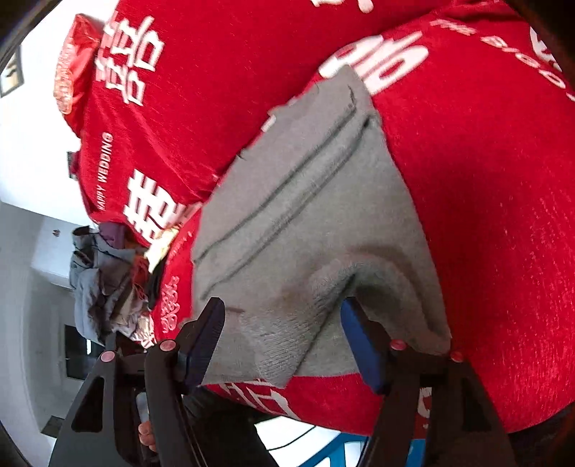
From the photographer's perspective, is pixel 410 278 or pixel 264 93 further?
pixel 264 93

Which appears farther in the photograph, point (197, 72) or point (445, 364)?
point (197, 72)

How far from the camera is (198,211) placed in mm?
687

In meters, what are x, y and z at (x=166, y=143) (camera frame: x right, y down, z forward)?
(-0.292, -0.256, 0.463)

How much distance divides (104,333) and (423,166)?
1.09m

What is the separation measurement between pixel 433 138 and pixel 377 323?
146 millimetres

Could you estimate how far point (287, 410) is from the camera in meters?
0.20

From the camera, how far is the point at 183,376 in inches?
2.52

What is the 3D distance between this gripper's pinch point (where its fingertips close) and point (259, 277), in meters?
0.11

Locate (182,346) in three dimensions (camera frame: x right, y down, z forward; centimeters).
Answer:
(-4.0, 4.1, 7.6)

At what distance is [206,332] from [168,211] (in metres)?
0.72

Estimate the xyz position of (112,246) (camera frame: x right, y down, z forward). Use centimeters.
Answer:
(-77.5, 0.5, 79.1)

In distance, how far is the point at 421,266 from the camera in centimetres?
11.4

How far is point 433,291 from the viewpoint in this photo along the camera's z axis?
0.10m

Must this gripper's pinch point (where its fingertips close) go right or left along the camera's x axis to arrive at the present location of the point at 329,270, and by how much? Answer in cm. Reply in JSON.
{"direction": "right", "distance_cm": 2.7}

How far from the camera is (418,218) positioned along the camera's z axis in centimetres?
12.4

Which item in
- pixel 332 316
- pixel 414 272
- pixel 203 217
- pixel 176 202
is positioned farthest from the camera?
pixel 176 202

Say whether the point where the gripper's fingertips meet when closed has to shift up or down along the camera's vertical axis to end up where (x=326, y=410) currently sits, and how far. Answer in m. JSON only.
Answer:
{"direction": "down", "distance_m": 0.104}

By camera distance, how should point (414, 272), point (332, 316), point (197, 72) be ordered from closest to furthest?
point (414, 272)
point (332, 316)
point (197, 72)

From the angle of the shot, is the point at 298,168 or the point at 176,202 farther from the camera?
the point at 176,202

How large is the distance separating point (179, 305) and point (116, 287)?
43.6 cm

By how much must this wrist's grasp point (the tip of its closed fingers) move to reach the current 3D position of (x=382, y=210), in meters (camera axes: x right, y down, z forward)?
(0.067, -0.060, 0.011)

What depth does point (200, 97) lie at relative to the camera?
35.0 centimetres

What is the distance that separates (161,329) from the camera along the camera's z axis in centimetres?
63.3

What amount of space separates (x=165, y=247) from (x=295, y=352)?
0.81 metres

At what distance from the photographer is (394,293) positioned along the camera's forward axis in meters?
0.12

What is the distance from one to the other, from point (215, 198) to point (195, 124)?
0.577 feet
